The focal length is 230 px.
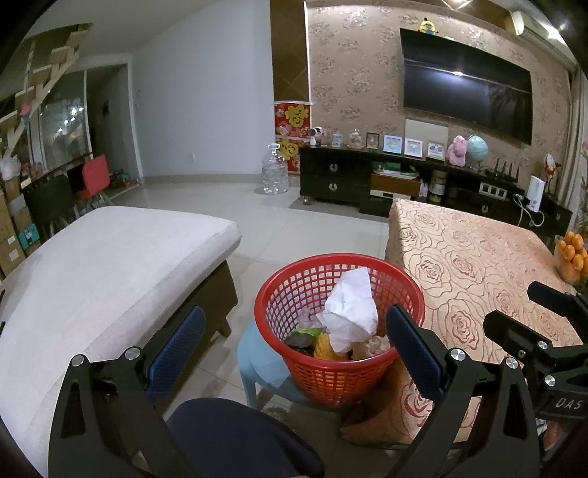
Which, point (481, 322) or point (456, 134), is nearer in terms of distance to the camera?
point (481, 322)

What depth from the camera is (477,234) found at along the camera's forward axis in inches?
20.45

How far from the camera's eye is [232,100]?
6.161 feet

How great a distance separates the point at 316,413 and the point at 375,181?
55.51 inches

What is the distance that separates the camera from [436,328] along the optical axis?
0.923 feet

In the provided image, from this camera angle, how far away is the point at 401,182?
139.2 centimetres

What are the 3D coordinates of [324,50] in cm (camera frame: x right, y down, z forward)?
(25.3, -161.6, 136.3)

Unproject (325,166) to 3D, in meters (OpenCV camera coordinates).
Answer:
(0.215, -0.536, 1.483)

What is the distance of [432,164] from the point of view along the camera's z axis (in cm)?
120.1

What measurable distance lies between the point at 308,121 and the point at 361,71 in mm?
653

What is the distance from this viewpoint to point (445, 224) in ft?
1.875

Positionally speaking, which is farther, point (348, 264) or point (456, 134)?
point (456, 134)

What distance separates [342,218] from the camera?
150.5cm

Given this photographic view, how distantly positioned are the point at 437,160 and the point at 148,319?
1.647 metres

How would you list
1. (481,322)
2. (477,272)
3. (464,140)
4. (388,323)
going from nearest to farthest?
(388,323), (481,322), (477,272), (464,140)

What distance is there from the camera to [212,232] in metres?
0.509

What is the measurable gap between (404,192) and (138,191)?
10.262 ft

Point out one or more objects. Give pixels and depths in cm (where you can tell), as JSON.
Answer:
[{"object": "basket", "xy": [339, 374]}, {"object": "stool", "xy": [257, 361], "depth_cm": 37.2}, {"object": "cloth-covered table", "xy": [477, 265], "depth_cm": 39.9}, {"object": "cushioned bench", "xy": [110, 265], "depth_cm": 38.0}, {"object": "cabinet", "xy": [367, 180], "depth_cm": 145.3}]
